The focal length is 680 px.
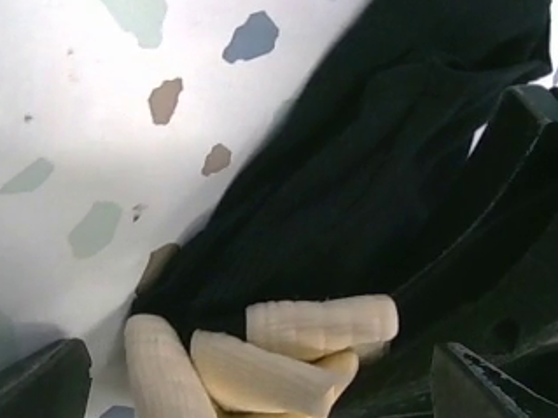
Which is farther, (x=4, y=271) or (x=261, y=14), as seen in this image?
(x=261, y=14)

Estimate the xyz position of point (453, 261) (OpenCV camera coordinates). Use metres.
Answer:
(0.046, 0.014, 0.177)

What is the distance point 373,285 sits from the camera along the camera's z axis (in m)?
0.196

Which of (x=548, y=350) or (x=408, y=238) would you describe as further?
(x=408, y=238)

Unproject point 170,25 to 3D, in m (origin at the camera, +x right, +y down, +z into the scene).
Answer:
(-0.023, -0.038, 0.145)

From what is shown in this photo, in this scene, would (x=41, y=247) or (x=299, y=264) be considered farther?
(x=299, y=264)

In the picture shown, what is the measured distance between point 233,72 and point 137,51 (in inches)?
1.20

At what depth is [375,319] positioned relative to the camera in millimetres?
165

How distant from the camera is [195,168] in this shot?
164 millimetres

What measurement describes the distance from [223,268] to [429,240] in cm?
5.8

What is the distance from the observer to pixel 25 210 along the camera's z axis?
0.130 metres

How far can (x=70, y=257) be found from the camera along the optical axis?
0.143 meters

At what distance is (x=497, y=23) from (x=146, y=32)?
0.146 metres

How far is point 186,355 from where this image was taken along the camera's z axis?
154 millimetres

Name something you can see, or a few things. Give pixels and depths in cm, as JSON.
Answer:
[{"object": "underwear", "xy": [359, 175], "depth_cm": 19.5}]

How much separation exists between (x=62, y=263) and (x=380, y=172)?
0.316ft

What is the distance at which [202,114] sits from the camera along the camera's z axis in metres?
0.160

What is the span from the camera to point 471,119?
0.756ft
